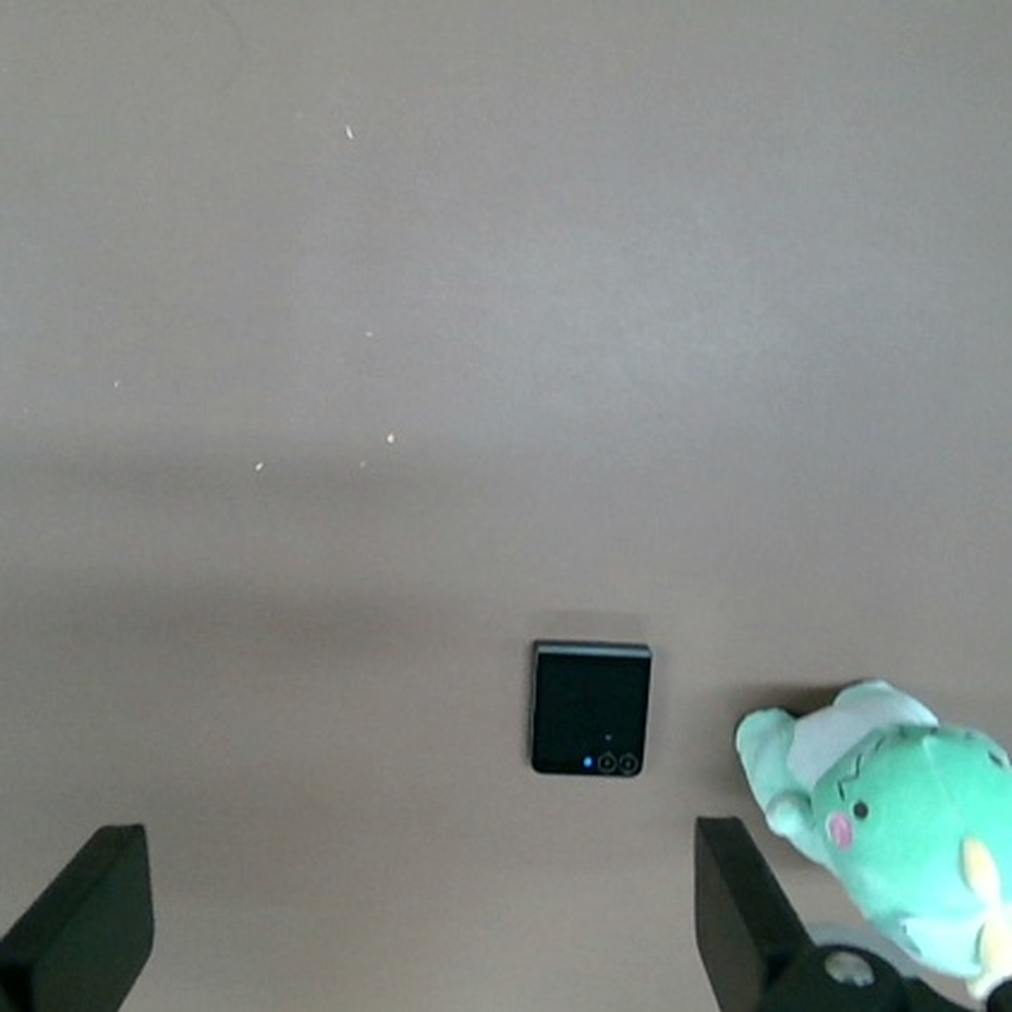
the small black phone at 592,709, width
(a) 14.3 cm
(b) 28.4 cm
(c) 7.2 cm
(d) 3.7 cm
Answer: c
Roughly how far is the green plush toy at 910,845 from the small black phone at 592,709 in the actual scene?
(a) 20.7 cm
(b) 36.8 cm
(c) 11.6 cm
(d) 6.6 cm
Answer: a
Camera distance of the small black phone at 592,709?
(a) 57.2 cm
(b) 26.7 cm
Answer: a
